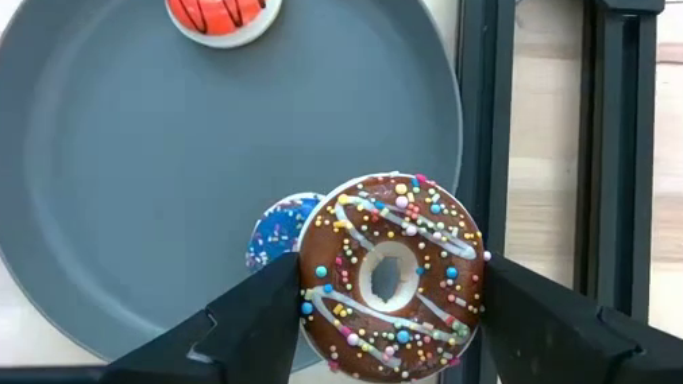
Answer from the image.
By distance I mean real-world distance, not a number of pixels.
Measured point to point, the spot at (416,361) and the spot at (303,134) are twelve centimetres apart.
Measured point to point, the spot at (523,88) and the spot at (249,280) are fifteen centimetres apart.
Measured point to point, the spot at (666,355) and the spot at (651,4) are sixteen centimetres apart.
